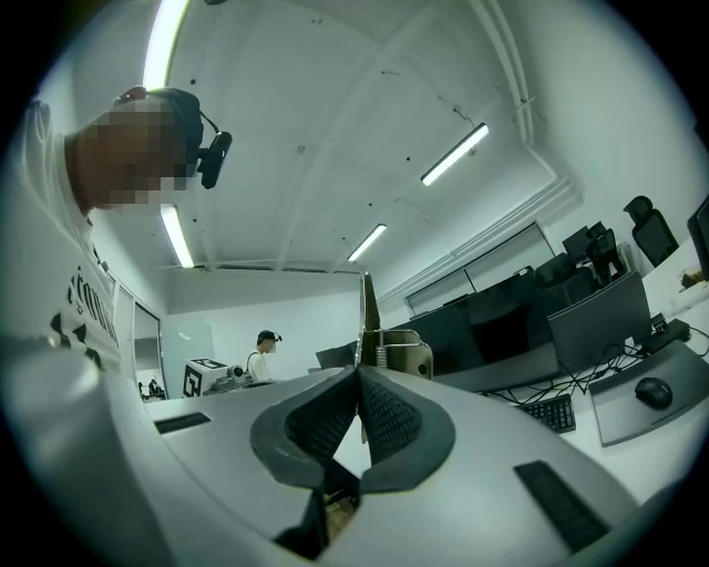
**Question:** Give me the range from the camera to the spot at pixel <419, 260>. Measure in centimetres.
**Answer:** Around 399.9 centimetres.

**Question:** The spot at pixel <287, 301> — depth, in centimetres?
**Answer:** It's 379.6 centimetres away.

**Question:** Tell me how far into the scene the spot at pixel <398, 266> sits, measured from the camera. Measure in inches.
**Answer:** 176.1 inches from the camera.

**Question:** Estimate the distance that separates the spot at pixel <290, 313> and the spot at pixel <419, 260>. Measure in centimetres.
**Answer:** My estimate is 333.9 centimetres.

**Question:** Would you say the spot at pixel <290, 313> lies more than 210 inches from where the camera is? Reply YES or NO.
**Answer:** NO

